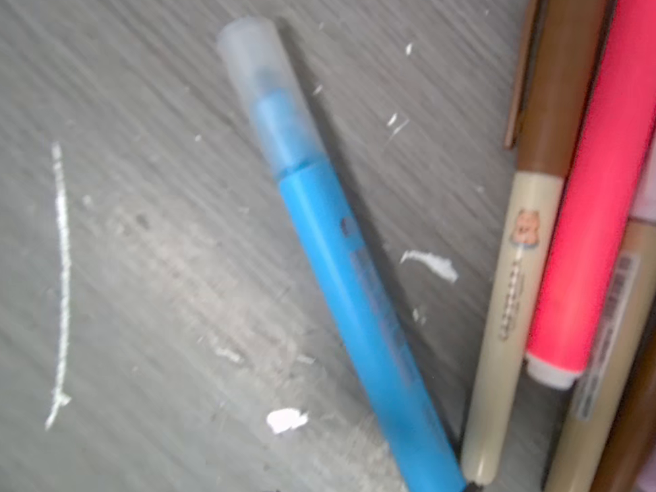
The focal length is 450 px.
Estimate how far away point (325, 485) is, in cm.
13.6
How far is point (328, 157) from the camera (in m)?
0.116
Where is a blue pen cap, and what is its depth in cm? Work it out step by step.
Pixel: (253, 53)
Edge pixels: (239, 19), (300, 167)
Span in pixels = √((300 − 239)² + (167 − 19)²) = 160 px
Real span ≈ 3.8 cm
Depth = focal length × real span / span in pixels = 450 × 3.8 / 160 = 10.7 cm
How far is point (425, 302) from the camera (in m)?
0.127
